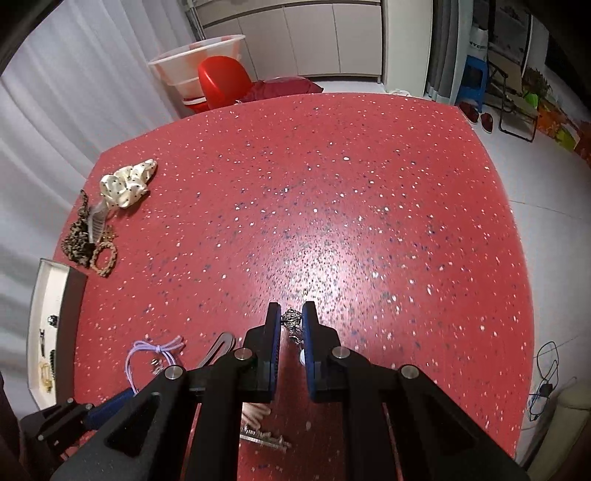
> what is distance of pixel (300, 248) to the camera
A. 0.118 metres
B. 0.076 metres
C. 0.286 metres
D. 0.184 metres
D
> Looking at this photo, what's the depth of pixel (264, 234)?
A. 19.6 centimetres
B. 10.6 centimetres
A
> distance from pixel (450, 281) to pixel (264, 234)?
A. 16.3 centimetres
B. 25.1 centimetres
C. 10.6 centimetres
A
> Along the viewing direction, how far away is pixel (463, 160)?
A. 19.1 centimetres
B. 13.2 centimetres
A
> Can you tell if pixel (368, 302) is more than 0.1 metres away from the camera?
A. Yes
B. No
A
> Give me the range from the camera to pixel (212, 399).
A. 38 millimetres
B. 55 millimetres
B
